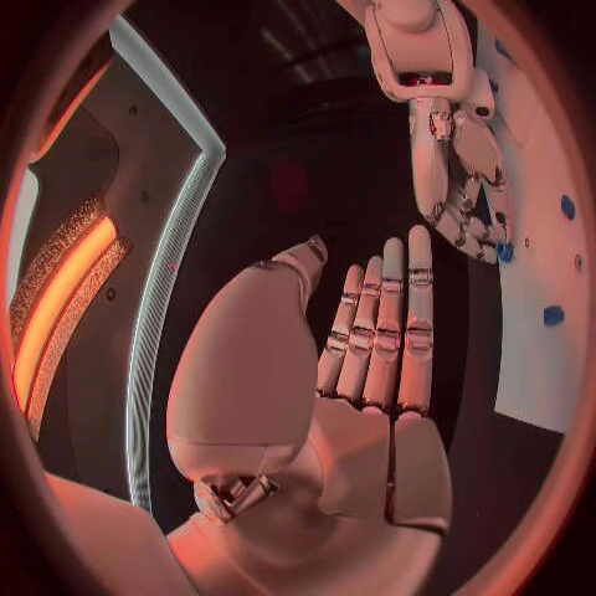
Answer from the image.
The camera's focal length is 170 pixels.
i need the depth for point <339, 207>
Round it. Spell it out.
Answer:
seventy-four centimetres
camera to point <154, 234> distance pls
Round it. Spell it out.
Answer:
ninety centimetres
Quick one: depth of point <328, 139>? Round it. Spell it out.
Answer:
eighty-nine centimetres
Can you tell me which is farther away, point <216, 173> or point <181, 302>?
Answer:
point <216, 173>
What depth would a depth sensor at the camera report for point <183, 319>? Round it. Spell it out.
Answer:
ninety-six centimetres
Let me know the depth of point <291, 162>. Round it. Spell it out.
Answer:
ninety-five centimetres
